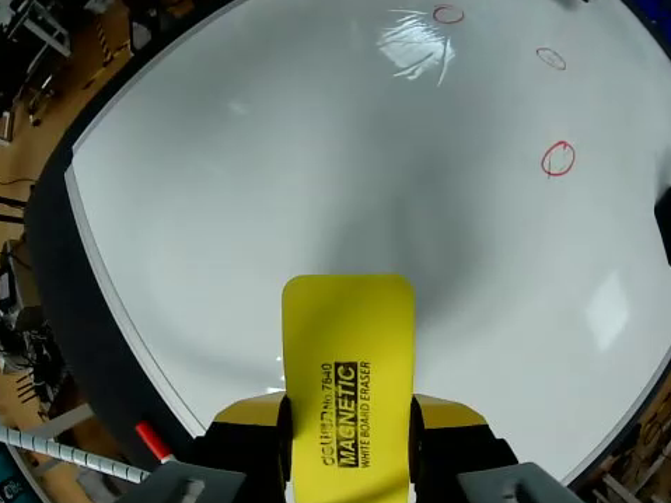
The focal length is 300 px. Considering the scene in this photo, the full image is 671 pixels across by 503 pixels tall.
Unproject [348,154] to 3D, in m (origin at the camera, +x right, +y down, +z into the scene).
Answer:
(0.008, -0.063, 0.187)

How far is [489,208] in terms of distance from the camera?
0.177 m

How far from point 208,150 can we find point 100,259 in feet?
0.453

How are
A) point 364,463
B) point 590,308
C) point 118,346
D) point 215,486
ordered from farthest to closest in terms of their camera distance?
point 118,346 > point 590,308 > point 364,463 > point 215,486

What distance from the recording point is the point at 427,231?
0.179 metres

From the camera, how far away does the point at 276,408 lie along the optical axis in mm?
83

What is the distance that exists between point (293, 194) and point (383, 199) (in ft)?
0.188

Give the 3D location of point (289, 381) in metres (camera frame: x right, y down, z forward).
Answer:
(-0.016, 0.044, 0.092)

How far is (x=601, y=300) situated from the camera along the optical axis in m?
0.163

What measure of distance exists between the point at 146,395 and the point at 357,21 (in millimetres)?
361

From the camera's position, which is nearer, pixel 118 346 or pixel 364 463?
pixel 364 463

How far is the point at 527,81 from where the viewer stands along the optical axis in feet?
0.590

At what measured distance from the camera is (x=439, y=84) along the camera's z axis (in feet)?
0.608

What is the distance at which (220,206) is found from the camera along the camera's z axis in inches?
7.55

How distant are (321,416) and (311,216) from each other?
12.5 cm

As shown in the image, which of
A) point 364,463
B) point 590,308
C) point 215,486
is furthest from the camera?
point 590,308

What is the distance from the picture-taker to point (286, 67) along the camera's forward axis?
19.5 cm

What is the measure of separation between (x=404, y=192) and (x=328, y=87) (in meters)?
0.096

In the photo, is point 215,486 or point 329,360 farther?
point 329,360

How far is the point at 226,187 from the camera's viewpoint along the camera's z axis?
19.2 centimetres

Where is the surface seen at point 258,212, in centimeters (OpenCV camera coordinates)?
(-5.1, -2.6, 18.9)

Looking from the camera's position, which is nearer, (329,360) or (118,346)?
(329,360)

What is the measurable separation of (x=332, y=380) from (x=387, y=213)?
118 mm
